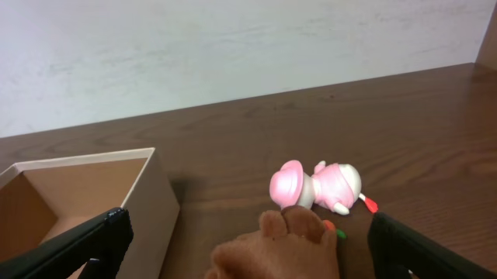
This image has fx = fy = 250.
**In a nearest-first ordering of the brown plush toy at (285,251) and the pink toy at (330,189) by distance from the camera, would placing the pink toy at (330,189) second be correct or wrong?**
Correct

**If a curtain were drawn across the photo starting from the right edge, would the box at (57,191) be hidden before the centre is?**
No

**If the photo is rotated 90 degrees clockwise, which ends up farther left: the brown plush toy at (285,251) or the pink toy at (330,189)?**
The brown plush toy

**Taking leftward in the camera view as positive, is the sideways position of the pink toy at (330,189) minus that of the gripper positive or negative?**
Negative

